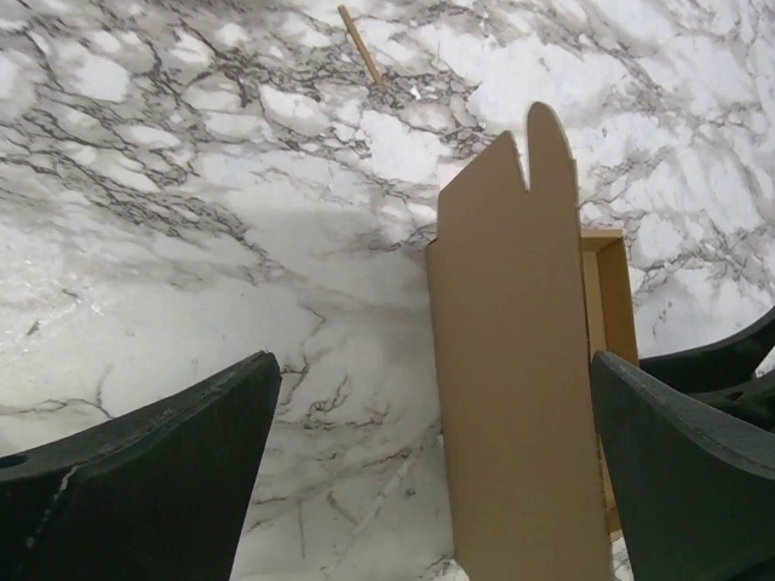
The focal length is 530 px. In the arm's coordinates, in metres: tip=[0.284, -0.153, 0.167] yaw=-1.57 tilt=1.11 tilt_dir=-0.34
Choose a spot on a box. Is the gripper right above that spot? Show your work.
Box: at (529, 287)
Spot straight below the gripper: (273, 365)
Error right in the image ≈ 0.056 m
Error up in the image ≈ 0.029 m
Image right, in the arm's axes = (cos(yaw), sin(yaw)) = (cos(-1.57), sin(-1.57)) = (0.001, -1.000)
Image up, in the arm's axes = (-sin(yaw), cos(yaw)) = (1.000, 0.001)
Move = error right × image right + error up × image up = 0.056 × (0.001, -1.000) + 0.029 × (1.000, 0.001) = (0.029, -0.056) m
Goal = tip + move = (0.284, -0.153) + (0.029, -0.056) = (0.313, -0.209) m
Length of the move = √(0.029² + (-0.056)²) = 0.063 m
Lined up (within 0.02 m)? 0.063 ≥ 0.02, so no
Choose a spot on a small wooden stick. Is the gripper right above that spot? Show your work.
Small wooden stick: at (375, 75)
Spot straight below the gripper: (273, 365)
Error right in the image ≈ 0.051 m
Error up in the image ≈ 0.177 m
Image right, in the arm's axes = (cos(yaw), sin(yaw)) = (cos(-1.57), sin(-1.57)) = (0.001, -1.000)
Image up, in the arm's axes = (-sin(yaw), cos(yaw)) = (1.000, 0.001)
Move = error right × image right + error up × image up = 0.051 × (0.001, -1.000) + 0.177 × (1.000, 0.001) = (0.177, -0.051) m
Goal = tip + move = (0.284, -0.153) + (0.177, -0.051) = (0.461, -0.204) m
Length of the move = √(0.177² + (-0.051)²) = 0.184 m
Lined up (within 0.02 m)? 0.184 ≥ 0.02, so no
